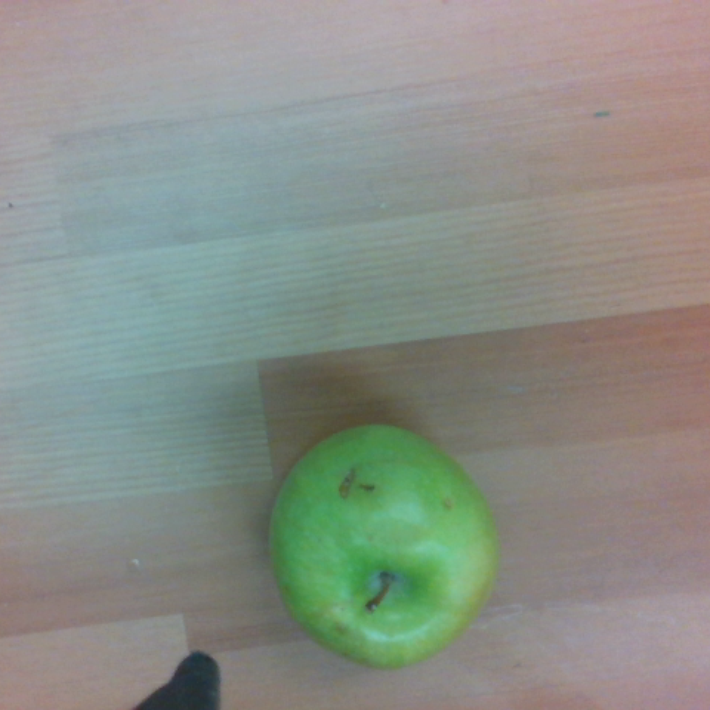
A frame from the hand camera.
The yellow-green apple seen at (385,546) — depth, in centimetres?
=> It's about 24.8 cm away.
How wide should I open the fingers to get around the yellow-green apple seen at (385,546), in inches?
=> 2.6 in, roughly.
